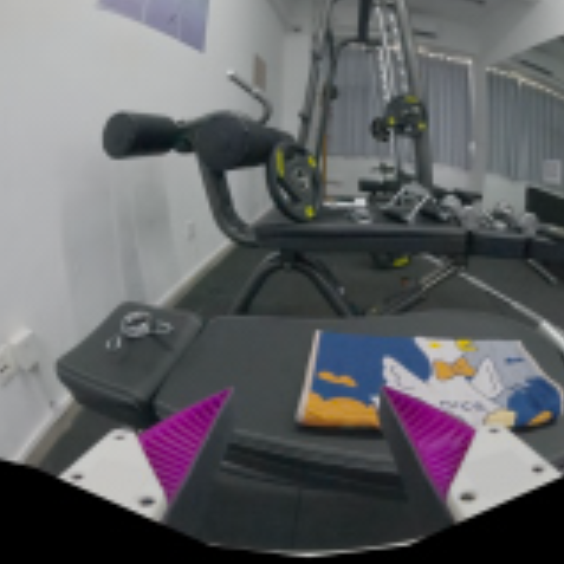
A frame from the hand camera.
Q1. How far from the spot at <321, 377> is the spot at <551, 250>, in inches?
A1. about 38.4 inches

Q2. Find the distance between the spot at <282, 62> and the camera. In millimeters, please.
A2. about 3255 millimeters

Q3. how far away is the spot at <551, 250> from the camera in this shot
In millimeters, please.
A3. about 758 millimeters

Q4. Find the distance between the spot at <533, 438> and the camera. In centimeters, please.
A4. about 24.6 centimeters

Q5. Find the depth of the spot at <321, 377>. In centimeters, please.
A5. about 38.7 centimeters

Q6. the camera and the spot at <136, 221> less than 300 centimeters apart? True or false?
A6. true

